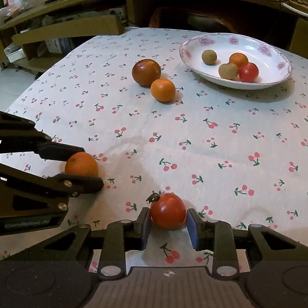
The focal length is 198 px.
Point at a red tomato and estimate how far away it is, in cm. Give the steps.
Pixel: (168, 210)
Edges: (168, 193), (168, 230)
Apparent span = 230 - 193 = 37 px
True span ≈ 2.7 cm
Depth = focal length × true span / apparent span = 198 × 2.7 / 37 = 14.4 cm
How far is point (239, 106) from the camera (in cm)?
24.0
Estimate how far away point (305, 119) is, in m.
0.223
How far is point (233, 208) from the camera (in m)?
0.171
